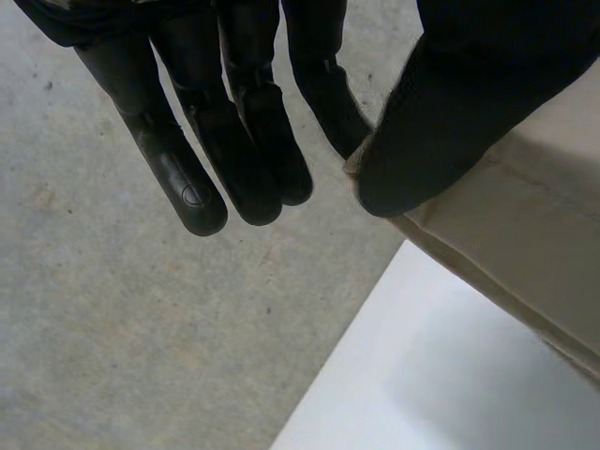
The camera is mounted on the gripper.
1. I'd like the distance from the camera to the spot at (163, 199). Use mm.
approximately 467mm
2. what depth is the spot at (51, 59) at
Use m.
approximately 0.46m
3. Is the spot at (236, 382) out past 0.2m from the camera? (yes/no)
yes
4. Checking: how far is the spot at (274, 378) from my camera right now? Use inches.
approximately 19in
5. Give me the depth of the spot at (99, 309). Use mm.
approximately 450mm
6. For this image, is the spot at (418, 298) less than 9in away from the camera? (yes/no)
no
